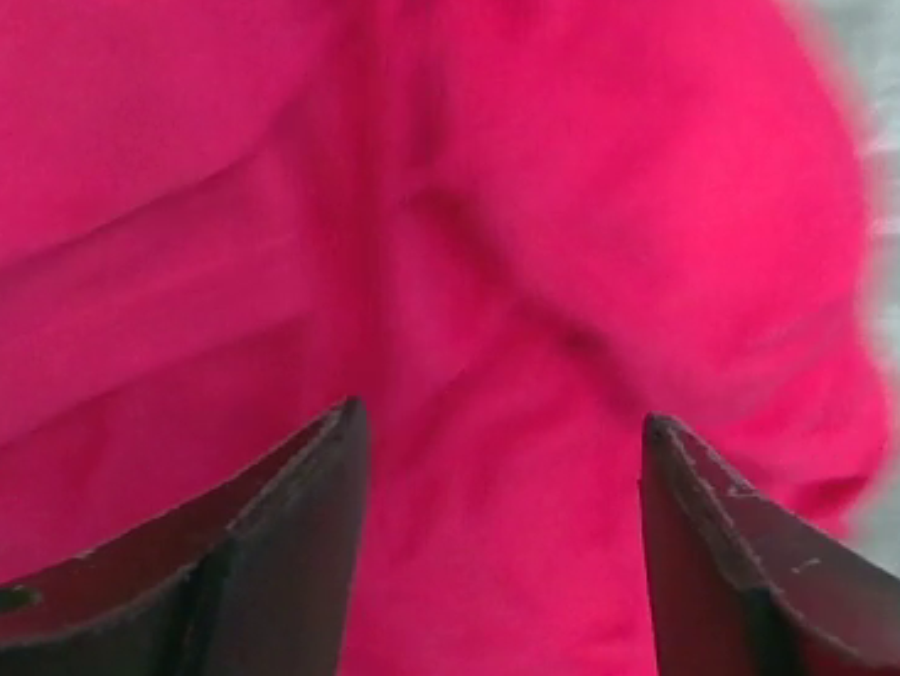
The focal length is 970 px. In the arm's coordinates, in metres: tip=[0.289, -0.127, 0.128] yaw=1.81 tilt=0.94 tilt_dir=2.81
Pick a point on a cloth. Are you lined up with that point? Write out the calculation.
Cloth: pixel (328, 60)
Going straight down, the gripper lands at: (257, 342)
Gap right in the image ~ 0.018 m
Gap up in the image ~ 0.068 m
Image right, in the arm's axes = (cos(yaw), sin(yaw)) = (cos(1.81), sin(1.81)) = (-0.237, 0.972)
Image up, in the arm's axes = (-sin(yaw), cos(yaw)) = (-0.972, -0.237)
Move = gap right * image right + gap up * image up = 0.018 * (-0.237, 0.972) + 0.068 * (-0.972, -0.237) = (-0.070, 0.001) m
New position = tip + move = (0.289, -0.127) + (-0.070, 0.001) = (0.219, -0.126) m
Distance to move = sqrt((-0.070)**2 + 0.001**2) = 0.070 m
Lined up (within 0.02 m)? 0.070 >= 0.02, so no
